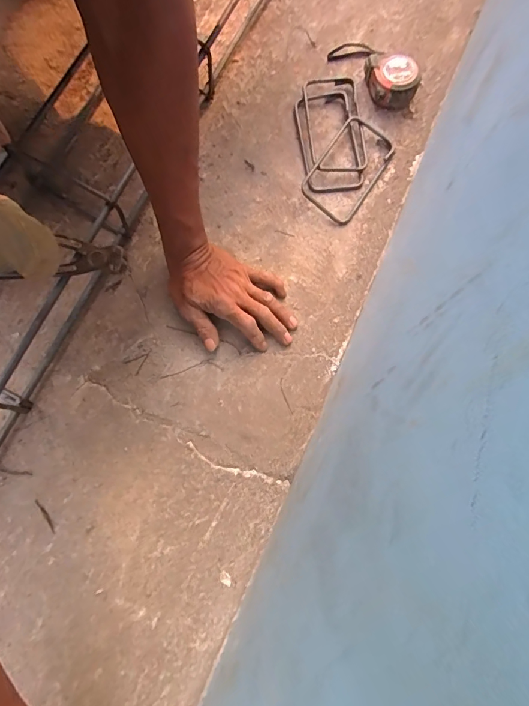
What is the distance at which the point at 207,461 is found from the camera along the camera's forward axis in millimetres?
452

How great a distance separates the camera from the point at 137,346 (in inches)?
18.72

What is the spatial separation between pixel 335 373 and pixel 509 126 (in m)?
0.283

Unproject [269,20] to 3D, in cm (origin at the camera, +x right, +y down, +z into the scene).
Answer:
(0.8, -50.6, 58.8)

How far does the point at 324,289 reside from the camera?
50.2cm

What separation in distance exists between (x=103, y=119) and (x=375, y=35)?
42.2 cm

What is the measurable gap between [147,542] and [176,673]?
0.452ft

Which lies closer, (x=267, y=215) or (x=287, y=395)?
(x=287, y=395)

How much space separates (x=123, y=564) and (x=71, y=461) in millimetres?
131

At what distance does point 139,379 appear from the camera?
468mm

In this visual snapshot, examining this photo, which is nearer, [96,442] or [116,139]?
[96,442]

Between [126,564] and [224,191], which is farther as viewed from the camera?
[224,191]

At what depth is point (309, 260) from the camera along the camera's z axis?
0.509 metres

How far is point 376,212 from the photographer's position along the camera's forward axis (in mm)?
526

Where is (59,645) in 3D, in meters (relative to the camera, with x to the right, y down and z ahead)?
(-0.223, 0.318, 0.420)

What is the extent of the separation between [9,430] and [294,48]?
0.653 meters

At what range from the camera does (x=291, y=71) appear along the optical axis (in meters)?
0.570

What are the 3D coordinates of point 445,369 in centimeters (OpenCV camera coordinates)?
(9.5, 0.9, 20.3)

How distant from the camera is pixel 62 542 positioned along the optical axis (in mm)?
436

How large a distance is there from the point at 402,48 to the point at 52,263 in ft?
1.987

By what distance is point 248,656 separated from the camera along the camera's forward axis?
330 millimetres
